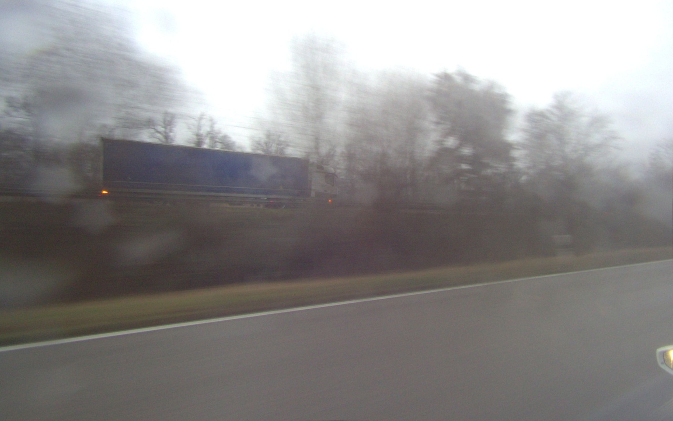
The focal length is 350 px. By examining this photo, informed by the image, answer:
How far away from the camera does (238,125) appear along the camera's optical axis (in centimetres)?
1027

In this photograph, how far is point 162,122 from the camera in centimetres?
975

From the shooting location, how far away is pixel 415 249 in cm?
1313

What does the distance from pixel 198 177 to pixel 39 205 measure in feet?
52.6

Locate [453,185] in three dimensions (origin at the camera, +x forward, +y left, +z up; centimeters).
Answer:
(1432, -475, 111)

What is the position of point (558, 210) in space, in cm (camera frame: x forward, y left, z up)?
(1915, -1218, 14)

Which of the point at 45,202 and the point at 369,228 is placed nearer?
the point at 45,202

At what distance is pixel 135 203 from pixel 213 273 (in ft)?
8.45

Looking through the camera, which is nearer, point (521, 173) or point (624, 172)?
point (521, 173)

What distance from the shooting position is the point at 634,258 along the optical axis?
38.3 ft

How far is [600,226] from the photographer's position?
69.6ft

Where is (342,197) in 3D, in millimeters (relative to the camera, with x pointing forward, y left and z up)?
(12085, -137, 523)

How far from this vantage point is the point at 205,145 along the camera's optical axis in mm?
10024

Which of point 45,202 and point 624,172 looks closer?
point 45,202

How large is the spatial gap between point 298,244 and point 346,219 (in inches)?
82.4

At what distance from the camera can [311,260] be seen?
36.5 ft

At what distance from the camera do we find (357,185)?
12333mm

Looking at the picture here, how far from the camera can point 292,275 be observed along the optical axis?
10194 millimetres

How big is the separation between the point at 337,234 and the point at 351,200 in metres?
1.52

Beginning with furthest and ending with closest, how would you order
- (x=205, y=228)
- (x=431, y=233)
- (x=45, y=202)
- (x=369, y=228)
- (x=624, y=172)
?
(x=624, y=172) → (x=431, y=233) → (x=369, y=228) → (x=205, y=228) → (x=45, y=202)

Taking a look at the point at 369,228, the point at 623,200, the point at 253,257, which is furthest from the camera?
the point at 623,200

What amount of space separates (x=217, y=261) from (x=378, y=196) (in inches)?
234

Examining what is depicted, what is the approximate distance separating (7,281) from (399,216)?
35.2 feet
